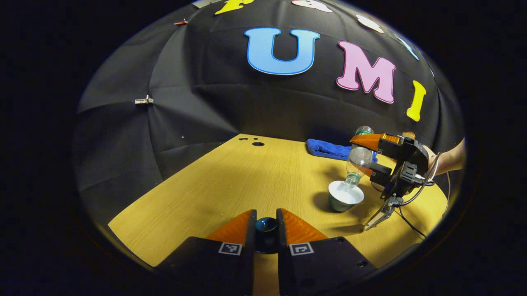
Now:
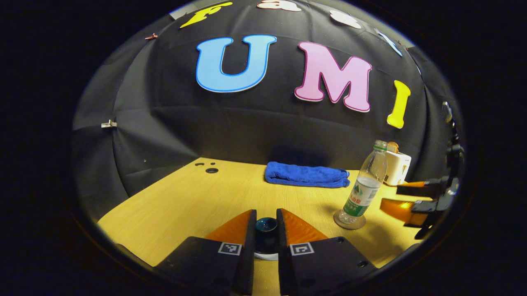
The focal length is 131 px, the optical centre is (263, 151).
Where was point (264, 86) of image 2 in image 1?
[311, 73]
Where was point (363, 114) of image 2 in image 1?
[388, 105]
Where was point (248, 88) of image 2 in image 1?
[299, 73]
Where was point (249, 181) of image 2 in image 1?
[296, 153]
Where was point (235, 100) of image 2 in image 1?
[284, 82]
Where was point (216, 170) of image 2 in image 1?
[262, 144]
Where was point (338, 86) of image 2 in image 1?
[370, 80]
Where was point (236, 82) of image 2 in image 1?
[287, 66]
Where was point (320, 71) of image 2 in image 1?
[356, 66]
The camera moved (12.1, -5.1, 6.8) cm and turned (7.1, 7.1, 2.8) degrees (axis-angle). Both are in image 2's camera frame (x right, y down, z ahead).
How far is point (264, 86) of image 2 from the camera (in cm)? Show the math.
In image 1: (311, 73)
Lens distortion: too large to triangulate
Estimated depth: about 42.7 cm
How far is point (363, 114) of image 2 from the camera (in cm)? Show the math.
In image 1: (388, 105)
Lens distortion: too large to triangulate
Estimated depth: about 42.3 cm
